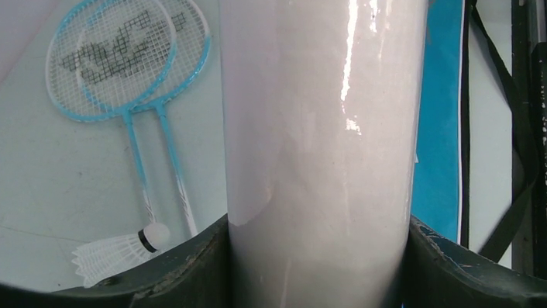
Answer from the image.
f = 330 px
Pulling the white shuttlecock to centre it in the picture: is the leading edge its right or left side? Answer: right
From the camera's view, which way, left or right, would the gripper need to slide to meet the white shuttlecock? Answer: left
If the camera were focused on the white shuttlecock, would switching to the long white tube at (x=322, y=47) mean focusing nearer? Answer: yes
If the white shuttlecock and the long white tube were lined up directly in front of the lens without changing how far each is from it, which would stay fully visible, the white shuttlecock or the long white tube? Answer: the long white tube
